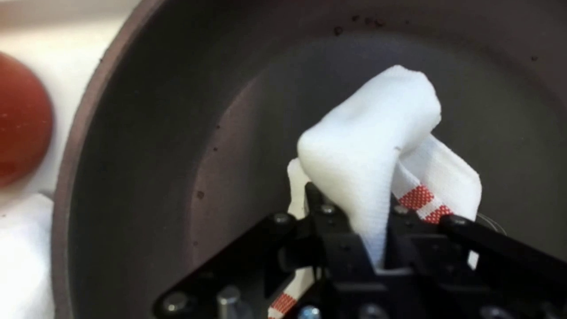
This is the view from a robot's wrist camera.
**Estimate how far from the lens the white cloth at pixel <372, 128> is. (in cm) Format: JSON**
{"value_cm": 13.3}

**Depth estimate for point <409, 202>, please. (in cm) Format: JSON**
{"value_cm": 15.5}

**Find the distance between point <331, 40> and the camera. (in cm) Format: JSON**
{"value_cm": 18.5}

